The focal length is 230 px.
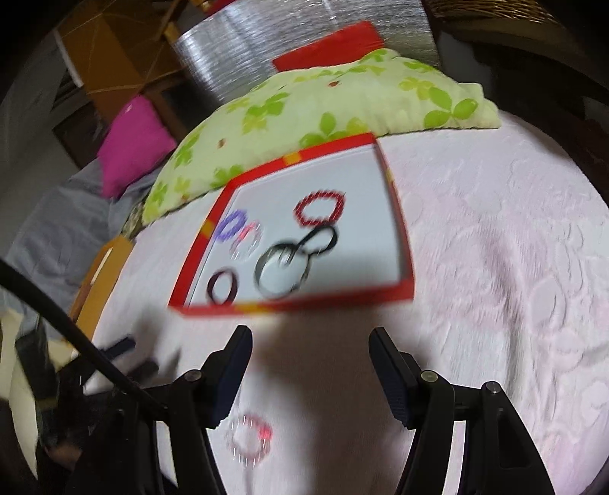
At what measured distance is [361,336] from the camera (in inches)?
6.83

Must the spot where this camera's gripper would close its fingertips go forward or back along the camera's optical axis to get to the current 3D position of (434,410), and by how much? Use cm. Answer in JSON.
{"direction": "back", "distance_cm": 7.6}

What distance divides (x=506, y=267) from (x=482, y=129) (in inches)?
12.24

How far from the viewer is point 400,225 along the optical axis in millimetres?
205

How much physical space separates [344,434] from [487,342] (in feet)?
0.404

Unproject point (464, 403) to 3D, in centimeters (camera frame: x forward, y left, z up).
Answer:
(5.8, -5.4, -4.7)

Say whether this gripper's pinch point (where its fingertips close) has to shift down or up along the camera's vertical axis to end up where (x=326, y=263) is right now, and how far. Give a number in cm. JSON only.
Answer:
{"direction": "up", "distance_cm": 4.0}

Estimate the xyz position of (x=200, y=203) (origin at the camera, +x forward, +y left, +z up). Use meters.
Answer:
(0.474, 0.244, 0.145)

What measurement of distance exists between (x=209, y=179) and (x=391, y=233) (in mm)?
410

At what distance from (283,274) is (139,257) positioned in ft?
1.498

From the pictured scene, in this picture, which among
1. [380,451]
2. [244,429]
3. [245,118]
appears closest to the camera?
[380,451]

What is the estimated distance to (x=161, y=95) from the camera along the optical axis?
63.9 centimetres

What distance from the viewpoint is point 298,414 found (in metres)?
0.154

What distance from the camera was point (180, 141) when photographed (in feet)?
2.559

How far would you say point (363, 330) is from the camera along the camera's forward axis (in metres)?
0.176

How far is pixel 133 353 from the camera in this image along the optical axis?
0.273m

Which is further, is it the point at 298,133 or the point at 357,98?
the point at 298,133

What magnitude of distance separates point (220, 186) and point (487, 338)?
524mm

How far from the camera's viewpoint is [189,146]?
46.1 centimetres

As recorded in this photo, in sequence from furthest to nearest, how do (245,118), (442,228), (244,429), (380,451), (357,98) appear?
(245,118)
(357,98)
(442,228)
(244,429)
(380,451)

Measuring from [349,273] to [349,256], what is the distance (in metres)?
0.020

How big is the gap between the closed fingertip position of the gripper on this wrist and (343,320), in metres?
0.065

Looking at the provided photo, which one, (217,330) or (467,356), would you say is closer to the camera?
(467,356)

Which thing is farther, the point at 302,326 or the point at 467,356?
the point at 302,326

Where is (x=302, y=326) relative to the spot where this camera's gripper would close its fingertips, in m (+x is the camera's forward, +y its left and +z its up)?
(0.069, 0.006, -0.014)

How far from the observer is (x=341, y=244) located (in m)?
0.230

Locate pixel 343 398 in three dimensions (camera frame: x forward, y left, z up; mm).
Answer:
(150, -26, -94)
